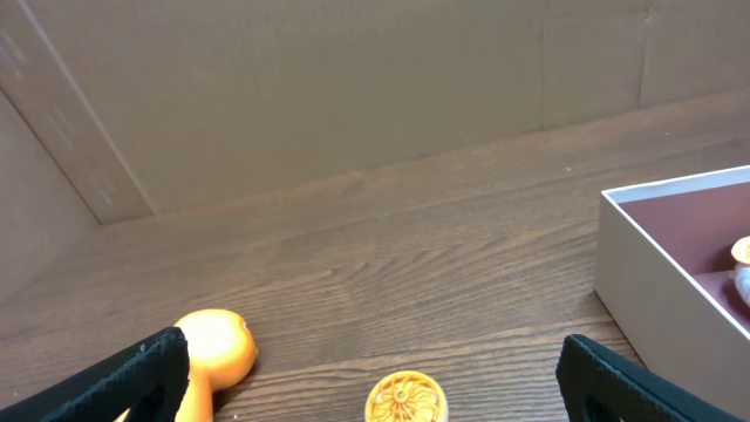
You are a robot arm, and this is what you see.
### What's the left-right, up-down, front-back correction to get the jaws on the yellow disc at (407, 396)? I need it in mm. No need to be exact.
20 right, then 137 down, then 92 forward

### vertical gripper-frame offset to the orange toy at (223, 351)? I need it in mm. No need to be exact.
145 down

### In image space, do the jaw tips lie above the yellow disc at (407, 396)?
yes

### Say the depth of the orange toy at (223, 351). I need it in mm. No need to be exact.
282

